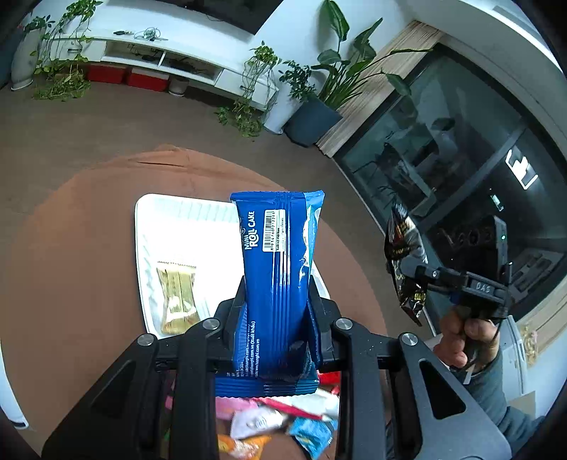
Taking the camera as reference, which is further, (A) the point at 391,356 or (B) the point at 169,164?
(B) the point at 169,164

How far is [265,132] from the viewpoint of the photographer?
1891 millimetres

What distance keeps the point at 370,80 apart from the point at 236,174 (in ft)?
7.274

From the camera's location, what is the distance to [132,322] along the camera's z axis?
0.204 metres

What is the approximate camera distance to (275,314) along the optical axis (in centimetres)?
9.0

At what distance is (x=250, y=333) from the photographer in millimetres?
88

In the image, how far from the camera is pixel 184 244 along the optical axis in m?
0.306

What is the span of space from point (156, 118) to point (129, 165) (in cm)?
113.3

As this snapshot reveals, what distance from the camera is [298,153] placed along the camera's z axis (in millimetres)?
2058

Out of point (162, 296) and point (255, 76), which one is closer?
point (162, 296)

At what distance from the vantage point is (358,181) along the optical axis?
8.194 ft

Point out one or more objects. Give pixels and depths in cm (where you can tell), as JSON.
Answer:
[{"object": "blue Mini Roll Cake packet", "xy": [278, 255], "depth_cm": 9.3}, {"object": "black pouch", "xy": [404, 255]}, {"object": "white tray", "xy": [149, 219], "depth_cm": 28.2}, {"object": "round brown table", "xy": [71, 248]}, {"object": "gold wrapped snack", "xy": [177, 290], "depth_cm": 25.0}]

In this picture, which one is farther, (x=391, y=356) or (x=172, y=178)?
(x=172, y=178)

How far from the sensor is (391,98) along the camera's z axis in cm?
203.3

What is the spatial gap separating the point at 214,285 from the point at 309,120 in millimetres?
2013

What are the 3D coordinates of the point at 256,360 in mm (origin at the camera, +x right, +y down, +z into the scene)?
(-9, 62, 85)

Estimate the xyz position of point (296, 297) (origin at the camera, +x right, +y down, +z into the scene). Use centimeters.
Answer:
(0.9, 3.1, 9.1)

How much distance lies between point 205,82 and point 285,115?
2.695 ft
